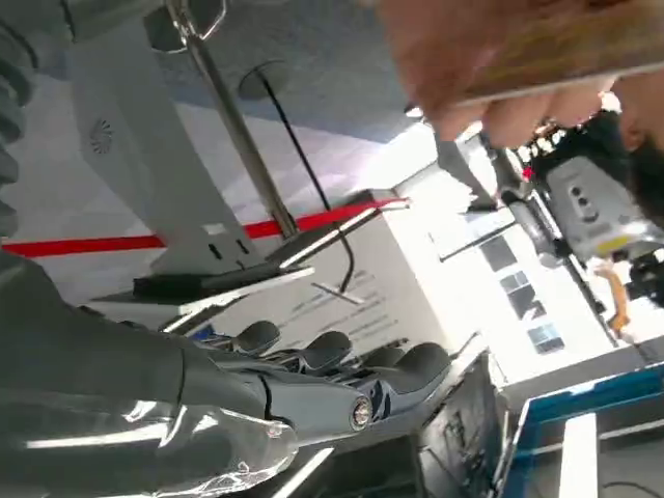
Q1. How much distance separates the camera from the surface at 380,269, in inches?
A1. Around 223.7 in.

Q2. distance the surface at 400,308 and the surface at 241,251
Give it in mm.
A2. roughly 4650 mm

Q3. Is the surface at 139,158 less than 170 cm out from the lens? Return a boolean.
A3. true

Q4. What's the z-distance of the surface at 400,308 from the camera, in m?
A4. 5.596 m, roughly.

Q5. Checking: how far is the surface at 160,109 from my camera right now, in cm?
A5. That's 121.5 cm.

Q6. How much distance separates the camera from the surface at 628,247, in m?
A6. Looks like 1.513 m.

